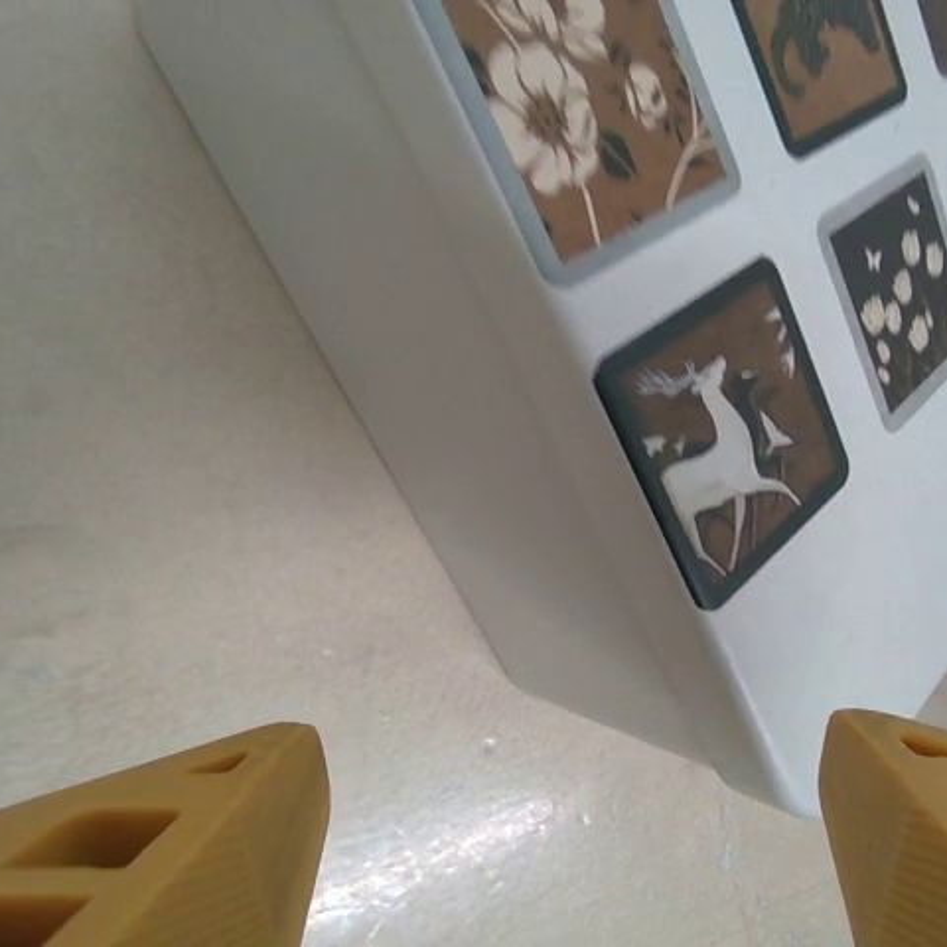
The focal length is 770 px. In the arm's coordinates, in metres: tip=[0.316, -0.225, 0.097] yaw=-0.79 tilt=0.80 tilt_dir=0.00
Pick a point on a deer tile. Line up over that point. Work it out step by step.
Deer tile: at (723, 454)
Spot straight below the gripper: (332, 656)
Error right in the image ≈ 0.024 m
Error up in the image ≈ 0.037 m
Image right, in the arm's axes = (cos(yaw), sin(yaw)) = (cos(-0.79), sin(-0.79)) = (0.704, -0.710)
Image up, in the arm's axes = (-sin(yaw), cos(yaw)) = (0.710, 0.704)
Move = error right × image right + error up × image up = 0.024 × (0.704, -0.710) + 0.037 × (0.710, 0.704) = (0.043, 0.009) m
Target = tip + move = (0.316, -0.225) + (0.043, 0.009) = (0.359, -0.216) m
Distance to move = √(0.043² + 0.009²) = 0.044 m
Already lined up (within 0.02 m)? 0.044 ≥ 0.02, so no
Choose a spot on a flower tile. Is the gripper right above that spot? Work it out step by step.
Flower tile: at (579, 107)
Spot straight below the gripper: (332, 656)
Error right in the image ≈ -0.002 m
Error up in the image ≈ 0.078 m
Image right, in the arm's axes = (cos(yaw), sin(yaw)) = (cos(-0.79), sin(-0.79)) = (0.704, -0.710)
Image up, in the arm's axes = (-sin(yaw), cos(yaw)) = (0.710, 0.704)
Move = error right × image right + error up × image up = -0.002 × (0.704, -0.710) + 0.078 × (0.710, 0.704) = (0.054, 0.056) m
Target = tip + move = (0.316, -0.225) + (0.054, 0.056) = (0.370, -0.169) m
Distance to move = √(0.054² + 0.056²) = 0.078 m
Lined up (within 0.02 m)? 0.078 ≥ 0.02, so no
